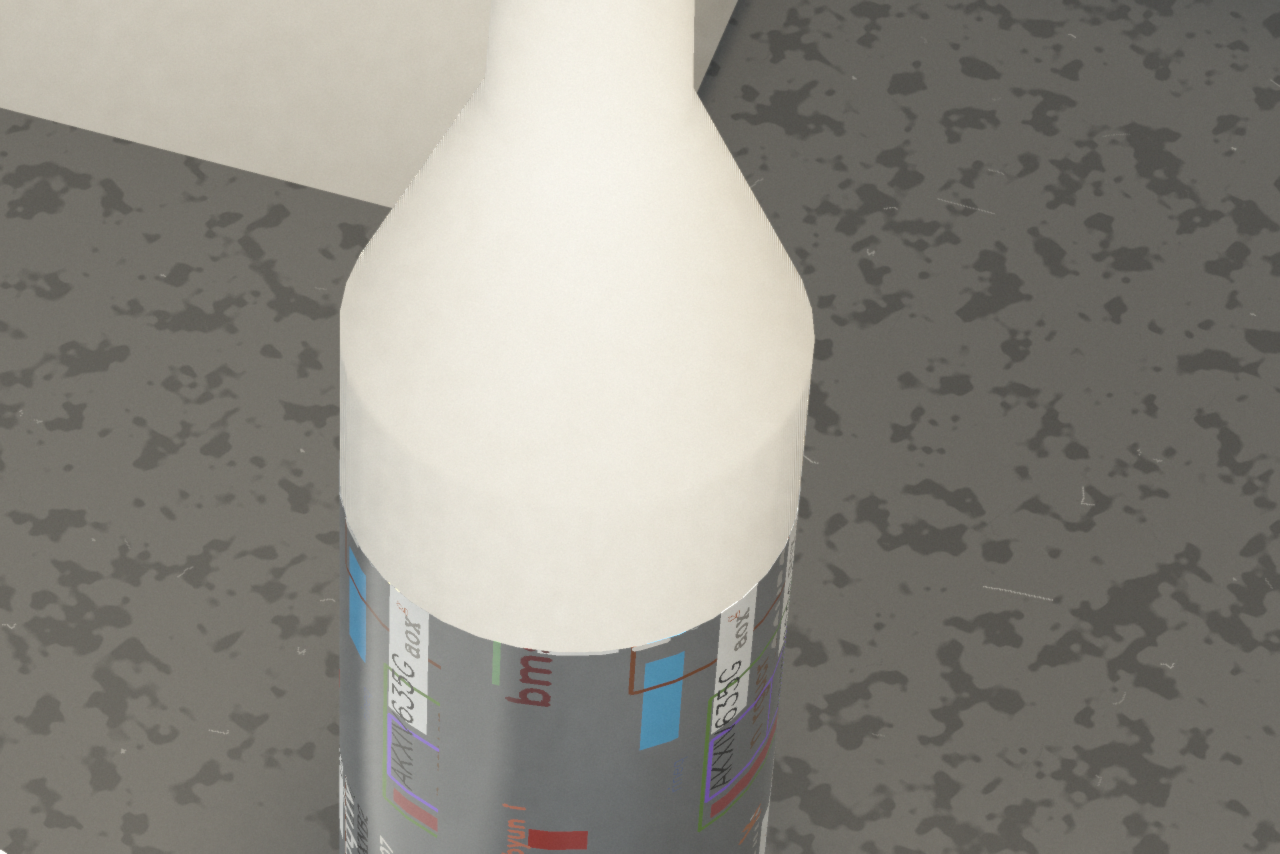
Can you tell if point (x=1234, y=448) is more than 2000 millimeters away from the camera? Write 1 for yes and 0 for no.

0

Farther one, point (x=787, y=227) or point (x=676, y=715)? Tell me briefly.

My answer is point (x=787, y=227).

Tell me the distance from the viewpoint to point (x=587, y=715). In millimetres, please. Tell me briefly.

857 millimeters.

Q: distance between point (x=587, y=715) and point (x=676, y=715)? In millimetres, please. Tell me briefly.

Just about 16 millimeters.

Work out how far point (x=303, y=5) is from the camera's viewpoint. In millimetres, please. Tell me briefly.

Point (x=303, y=5) sits about 1083 millimeters away.

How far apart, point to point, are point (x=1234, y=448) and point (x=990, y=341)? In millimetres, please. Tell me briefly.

56 millimeters or so.

